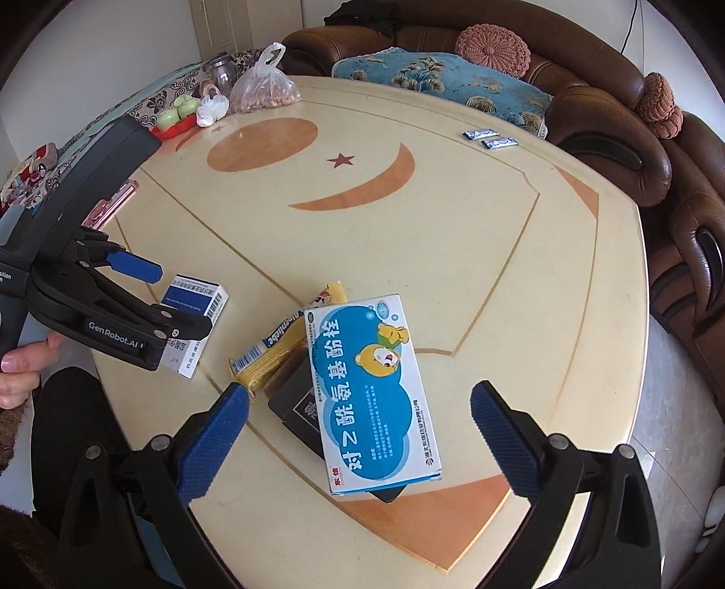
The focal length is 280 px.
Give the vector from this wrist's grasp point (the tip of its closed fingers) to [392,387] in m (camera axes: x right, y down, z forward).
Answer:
(0.017, 0.007, 0.017)

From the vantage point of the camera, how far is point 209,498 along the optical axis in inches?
5.95

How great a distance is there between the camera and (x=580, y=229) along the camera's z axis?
27.1cm

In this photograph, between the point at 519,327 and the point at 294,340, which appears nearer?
the point at 294,340

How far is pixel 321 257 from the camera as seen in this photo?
25.5cm

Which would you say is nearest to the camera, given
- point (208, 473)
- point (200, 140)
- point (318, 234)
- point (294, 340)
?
point (208, 473)

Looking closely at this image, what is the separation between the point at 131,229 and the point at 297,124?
1.098ft

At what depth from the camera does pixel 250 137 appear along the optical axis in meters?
0.41

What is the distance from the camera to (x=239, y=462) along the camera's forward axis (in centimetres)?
16.8

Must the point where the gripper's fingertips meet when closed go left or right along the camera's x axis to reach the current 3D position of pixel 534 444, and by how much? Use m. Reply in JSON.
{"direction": "right", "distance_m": 0.053}

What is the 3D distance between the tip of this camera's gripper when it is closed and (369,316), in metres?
0.05

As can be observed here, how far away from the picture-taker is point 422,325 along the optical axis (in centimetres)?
21.7

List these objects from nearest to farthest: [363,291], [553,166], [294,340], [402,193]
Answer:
[294,340]
[363,291]
[402,193]
[553,166]

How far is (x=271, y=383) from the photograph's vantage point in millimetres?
174

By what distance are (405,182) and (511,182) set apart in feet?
0.51

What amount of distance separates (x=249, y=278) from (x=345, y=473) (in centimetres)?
19.1

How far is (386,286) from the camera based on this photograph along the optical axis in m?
0.24

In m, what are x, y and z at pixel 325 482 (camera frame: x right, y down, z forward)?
(-0.023, 0.120, 0.162)

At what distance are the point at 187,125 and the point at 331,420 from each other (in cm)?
71.9

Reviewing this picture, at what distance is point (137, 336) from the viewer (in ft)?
0.33

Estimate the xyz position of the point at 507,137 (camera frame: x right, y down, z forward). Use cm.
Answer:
(27.1, -30.8, 38.7)

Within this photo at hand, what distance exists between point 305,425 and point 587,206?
0.46 metres

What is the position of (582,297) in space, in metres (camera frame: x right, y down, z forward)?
(0.233, -0.009, 0.222)

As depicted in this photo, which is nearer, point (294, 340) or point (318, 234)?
point (294, 340)

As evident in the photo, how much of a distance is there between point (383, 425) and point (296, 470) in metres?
0.08

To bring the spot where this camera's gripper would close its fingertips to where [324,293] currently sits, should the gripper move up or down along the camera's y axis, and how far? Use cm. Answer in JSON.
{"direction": "up", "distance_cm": 4.6}

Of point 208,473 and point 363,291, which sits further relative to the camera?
point 363,291
